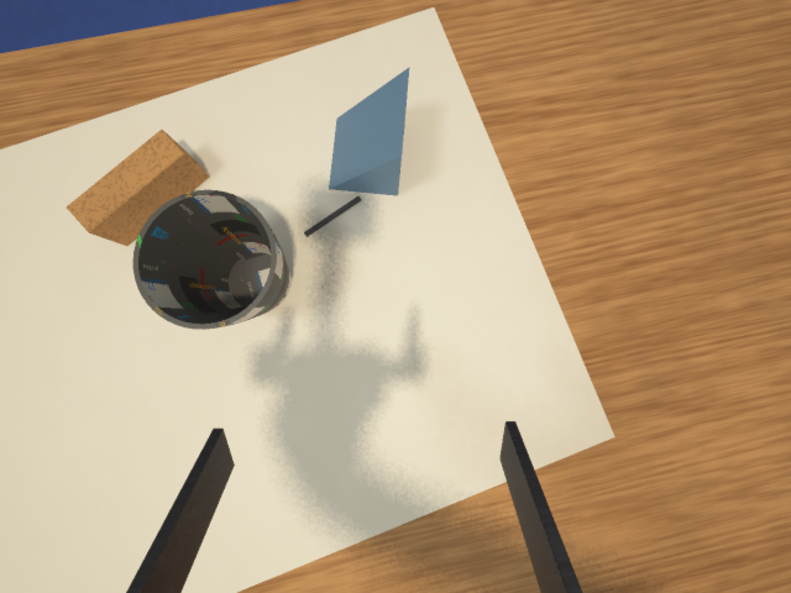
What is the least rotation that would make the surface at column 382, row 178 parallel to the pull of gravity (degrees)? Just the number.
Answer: 0
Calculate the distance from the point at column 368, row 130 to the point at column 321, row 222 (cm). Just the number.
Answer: 8.0
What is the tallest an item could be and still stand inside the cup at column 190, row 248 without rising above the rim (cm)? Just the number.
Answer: 9.0
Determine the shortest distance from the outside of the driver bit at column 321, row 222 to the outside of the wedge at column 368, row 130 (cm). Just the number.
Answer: 0.4
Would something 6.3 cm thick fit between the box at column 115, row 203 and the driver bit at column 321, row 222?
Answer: yes
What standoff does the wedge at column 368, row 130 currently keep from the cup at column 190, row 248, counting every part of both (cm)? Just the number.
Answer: 6.8
